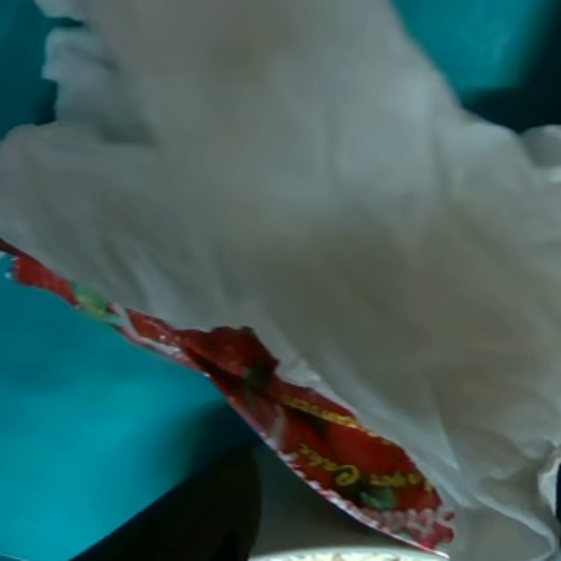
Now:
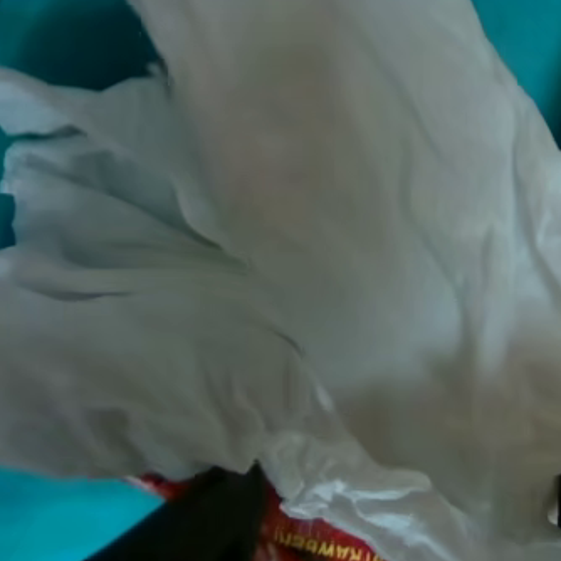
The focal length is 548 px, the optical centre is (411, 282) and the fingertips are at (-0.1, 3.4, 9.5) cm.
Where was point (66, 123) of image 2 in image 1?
[93, 19]
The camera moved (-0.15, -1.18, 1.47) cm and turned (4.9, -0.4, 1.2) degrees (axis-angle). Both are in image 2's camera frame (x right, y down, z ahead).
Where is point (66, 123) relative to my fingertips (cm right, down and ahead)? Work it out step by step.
Match in image 1: (93, 19)
Lens distortion: small
Without the rotation = (93, 19) rotated by (-4.9, 0.4, -1.2) degrees = (104, 82)
Shift in y = 82 − 123 = -41 px
Pixels from centre = 82 − 282 = -200 px
Depth = (focal length × move down − pixels from centre × move ahead) / shift = (548 × (-1.18) − (-200) × 1.47) / (-41) = (-646.64 − (-294)) / (-41) = -352.64 / (-41) = 8.6 cm
Right of the camera = (x − centre x) × depth / focal length = (66 − 411) × 8.6 / 548 = -5.4 cm
Down from the camera = (y − centre y) × depth / focal length = (123 − 282) × 8.6 / 548 = -2.5 cm
From the fingertips = (right, down, depth) − fingertips = (-5.4, -2.5, 8.6) − (-0.1, 3.4, 9.5) = (-5.3, -5.9, -0.9) cm
Between the fingers? no
